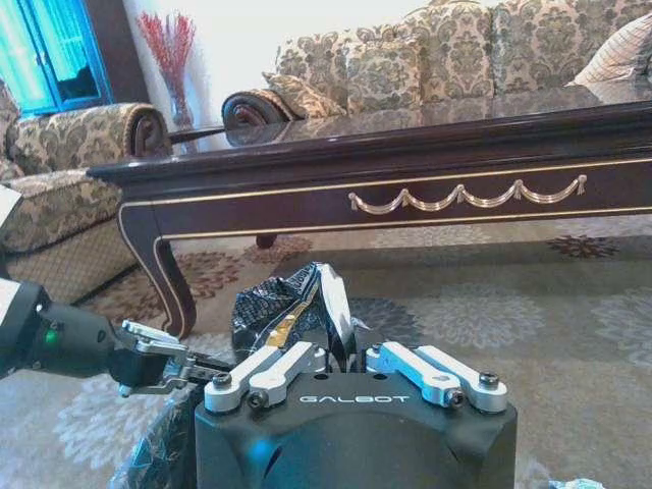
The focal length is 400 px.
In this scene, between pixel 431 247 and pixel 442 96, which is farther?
pixel 442 96

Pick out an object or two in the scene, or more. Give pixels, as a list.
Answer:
- dark crumpled wrapper (290,307)

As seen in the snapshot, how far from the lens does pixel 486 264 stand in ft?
4.330

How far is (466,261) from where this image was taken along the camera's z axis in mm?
1368

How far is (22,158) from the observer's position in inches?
67.84

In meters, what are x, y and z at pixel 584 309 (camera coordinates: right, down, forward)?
(0.671, 0.158, 1.007)

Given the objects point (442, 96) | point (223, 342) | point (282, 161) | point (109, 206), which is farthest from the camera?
point (442, 96)

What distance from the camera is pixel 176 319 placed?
1.119 metres

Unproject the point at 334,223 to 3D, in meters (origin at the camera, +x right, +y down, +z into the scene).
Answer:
(0.031, -0.054, 0.899)

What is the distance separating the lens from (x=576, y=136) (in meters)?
0.718

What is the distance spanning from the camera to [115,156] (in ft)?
5.274

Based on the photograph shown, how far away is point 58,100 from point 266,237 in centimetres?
227.4

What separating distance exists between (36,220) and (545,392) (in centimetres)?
140.9

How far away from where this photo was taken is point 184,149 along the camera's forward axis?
1.022 m

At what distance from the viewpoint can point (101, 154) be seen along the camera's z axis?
1.629 m

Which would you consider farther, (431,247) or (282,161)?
(431,247)

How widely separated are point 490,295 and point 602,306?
0.267 metres

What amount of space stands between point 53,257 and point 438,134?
1255mm
